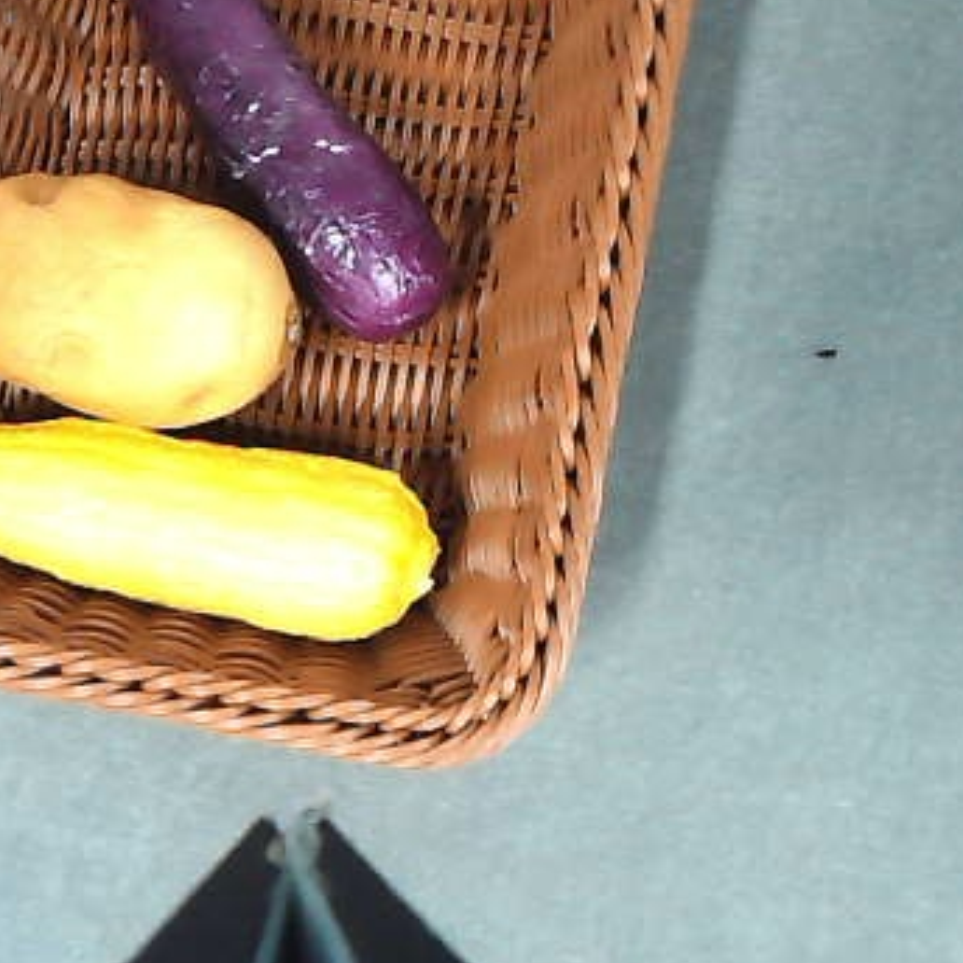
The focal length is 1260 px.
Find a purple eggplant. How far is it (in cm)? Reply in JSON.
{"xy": [356, 233], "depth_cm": 30.3}
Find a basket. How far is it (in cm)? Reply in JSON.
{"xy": [505, 60], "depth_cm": 34.6}
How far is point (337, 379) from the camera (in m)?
0.35
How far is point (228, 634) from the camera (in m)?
0.32
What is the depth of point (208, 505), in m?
0.31
